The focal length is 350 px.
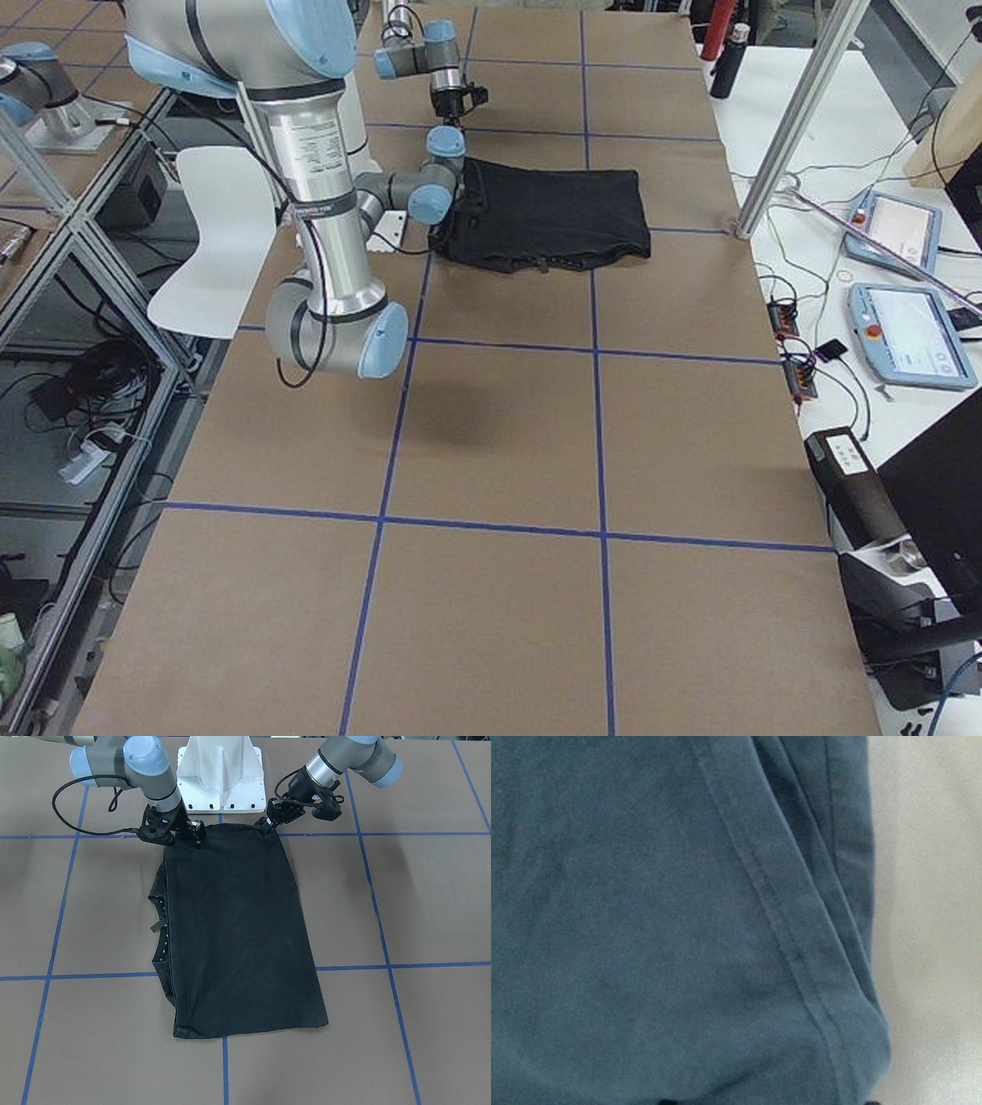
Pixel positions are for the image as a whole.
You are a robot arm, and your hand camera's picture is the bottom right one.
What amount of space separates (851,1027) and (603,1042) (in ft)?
0.33

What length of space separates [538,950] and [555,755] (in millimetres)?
78

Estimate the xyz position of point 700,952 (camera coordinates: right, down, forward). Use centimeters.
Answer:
(-1.4, 1.3, 13.6)

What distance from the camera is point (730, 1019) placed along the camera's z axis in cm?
13.8

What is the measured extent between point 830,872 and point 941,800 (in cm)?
4.9

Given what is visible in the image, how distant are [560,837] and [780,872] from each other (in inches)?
3.42

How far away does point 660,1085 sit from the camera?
0.472 feet

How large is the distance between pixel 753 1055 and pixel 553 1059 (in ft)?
0.29

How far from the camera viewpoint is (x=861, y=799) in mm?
129

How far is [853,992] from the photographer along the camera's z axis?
0.443 feet

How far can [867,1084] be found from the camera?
12.9cm

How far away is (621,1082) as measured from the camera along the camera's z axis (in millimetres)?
148

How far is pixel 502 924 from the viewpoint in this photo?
144 millimetres

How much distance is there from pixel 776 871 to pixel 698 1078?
87 mm

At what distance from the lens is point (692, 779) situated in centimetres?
13.1

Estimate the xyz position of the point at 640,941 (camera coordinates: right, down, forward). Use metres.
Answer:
(-0.038, 0.009, 0.138)

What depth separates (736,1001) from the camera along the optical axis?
137mm

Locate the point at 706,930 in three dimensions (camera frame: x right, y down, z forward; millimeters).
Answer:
(-12, 4, 135)
